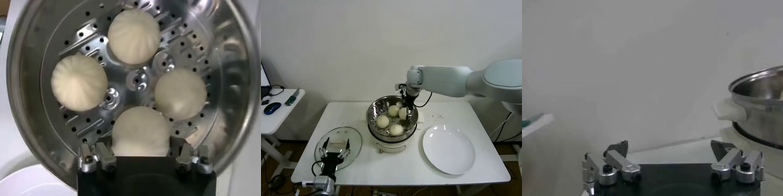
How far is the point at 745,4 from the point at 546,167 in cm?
88.4

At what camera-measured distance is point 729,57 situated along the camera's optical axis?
641 millimetres

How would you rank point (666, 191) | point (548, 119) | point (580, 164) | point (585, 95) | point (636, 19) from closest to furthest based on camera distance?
point (666, 191), point (548, 119), point (636, 19), point (585, 95), point (580, 164)

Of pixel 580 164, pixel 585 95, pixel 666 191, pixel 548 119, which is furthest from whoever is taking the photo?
pixel 580 164

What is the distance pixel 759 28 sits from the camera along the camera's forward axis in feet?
2.008

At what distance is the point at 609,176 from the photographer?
0.156m

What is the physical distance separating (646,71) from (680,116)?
18.8 cm

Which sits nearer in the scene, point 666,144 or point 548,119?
point 548,119

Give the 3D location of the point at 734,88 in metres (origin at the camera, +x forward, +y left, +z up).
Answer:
(0.401, -0.160, 0.019)

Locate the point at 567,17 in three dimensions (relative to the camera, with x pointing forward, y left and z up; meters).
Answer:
(0.668, 0.271, 0.258)

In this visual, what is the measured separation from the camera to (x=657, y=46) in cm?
65.7

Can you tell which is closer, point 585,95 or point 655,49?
point 655,49

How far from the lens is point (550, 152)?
77.8 centimetres

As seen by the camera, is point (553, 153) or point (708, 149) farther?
point (553, 153)

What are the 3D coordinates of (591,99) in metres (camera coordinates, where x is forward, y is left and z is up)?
(0.718, 0.209, -0.005)

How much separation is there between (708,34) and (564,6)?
1.521 feet

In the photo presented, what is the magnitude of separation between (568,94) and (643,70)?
0.275 metres

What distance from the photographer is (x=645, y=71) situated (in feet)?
2.223

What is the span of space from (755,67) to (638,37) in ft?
1.254

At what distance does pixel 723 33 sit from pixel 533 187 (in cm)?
89.1

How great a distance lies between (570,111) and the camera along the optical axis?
73.5cm

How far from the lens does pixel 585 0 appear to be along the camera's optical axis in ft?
2.135

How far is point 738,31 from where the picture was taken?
24.44 inches
